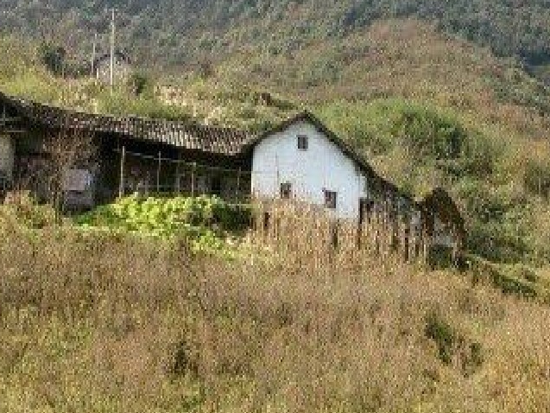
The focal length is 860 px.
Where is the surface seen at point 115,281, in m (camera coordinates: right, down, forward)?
(-2.38, 1.10, 13.18)

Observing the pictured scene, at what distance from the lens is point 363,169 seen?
30409 mm

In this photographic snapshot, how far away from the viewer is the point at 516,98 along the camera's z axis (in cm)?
5711

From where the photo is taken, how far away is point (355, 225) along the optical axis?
2462 centimetres

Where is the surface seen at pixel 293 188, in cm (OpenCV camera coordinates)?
(67, -63, 3006)

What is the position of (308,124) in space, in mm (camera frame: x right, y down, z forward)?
(1190, -2880, 30185)

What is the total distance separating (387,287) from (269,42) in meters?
55.4

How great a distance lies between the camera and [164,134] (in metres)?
30.8

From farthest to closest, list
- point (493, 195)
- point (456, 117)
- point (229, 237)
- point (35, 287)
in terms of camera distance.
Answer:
1. point (456, 117)
2. point (493, 195)
3. point (229, 237)
4. point (35, 287)

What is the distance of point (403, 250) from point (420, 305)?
866 cm

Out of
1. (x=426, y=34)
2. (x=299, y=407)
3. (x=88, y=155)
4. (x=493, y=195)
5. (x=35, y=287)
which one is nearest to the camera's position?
(x=299, y=407)

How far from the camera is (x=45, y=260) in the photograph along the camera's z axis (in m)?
13.6

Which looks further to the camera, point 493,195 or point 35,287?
point 493,195

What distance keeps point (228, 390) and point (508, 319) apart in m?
6.72

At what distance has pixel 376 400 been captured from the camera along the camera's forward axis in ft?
32.5

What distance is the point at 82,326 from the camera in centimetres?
1152

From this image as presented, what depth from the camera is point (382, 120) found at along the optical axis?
41887mm

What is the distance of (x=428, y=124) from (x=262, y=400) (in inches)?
1332

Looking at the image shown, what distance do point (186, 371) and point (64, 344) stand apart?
158cm

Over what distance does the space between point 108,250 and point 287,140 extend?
15.2 meters

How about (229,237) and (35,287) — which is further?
(229,237)

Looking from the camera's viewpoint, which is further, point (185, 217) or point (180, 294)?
point (185, 217)

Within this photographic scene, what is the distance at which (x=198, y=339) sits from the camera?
11.1m
